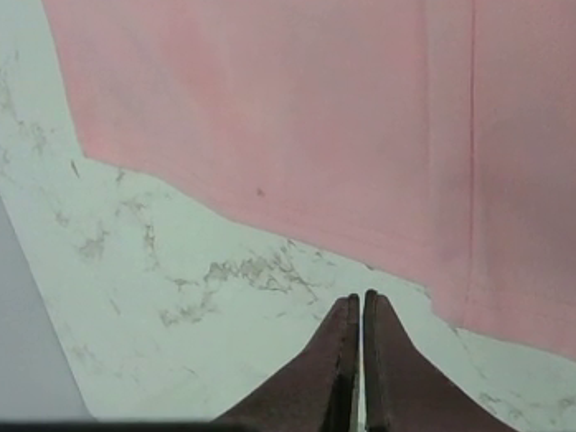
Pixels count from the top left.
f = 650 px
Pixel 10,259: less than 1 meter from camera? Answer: yes
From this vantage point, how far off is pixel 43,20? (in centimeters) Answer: The depth is 37.7 centimeters.
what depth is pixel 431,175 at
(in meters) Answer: I'd estimate 0.210 meters.
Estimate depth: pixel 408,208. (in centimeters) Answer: 22.4 centimeters from the camera.
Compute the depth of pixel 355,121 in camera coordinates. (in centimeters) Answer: Somewhere near 22.7 centimeters.
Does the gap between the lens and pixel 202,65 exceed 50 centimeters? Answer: no
